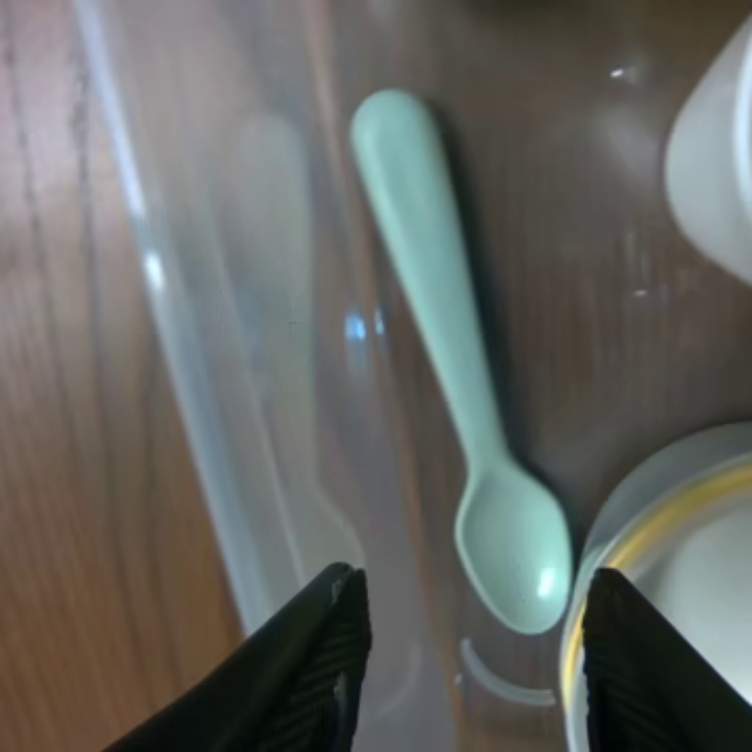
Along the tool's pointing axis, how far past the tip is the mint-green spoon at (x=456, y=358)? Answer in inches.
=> Approx. 4.2 inches.
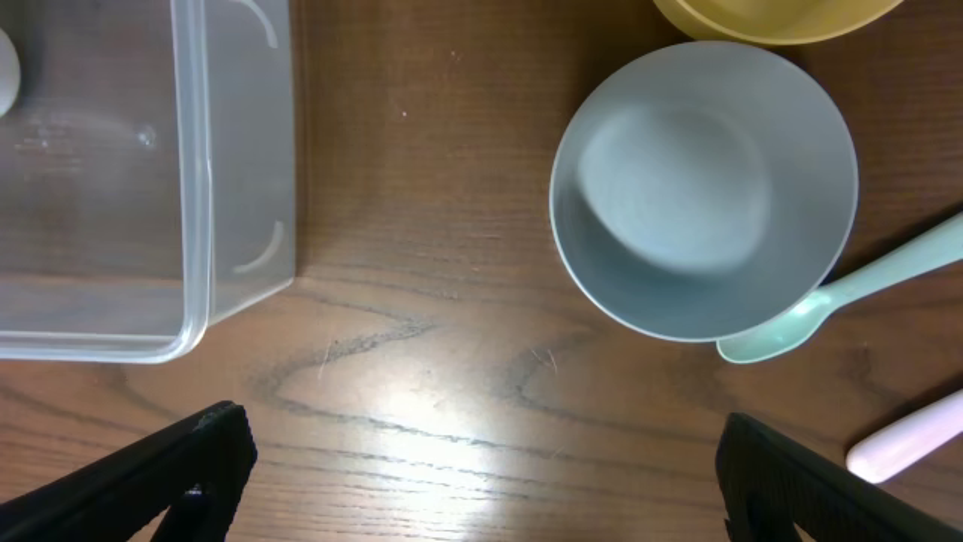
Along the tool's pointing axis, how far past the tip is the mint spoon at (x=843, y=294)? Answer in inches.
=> Approx. 5.3 inches.
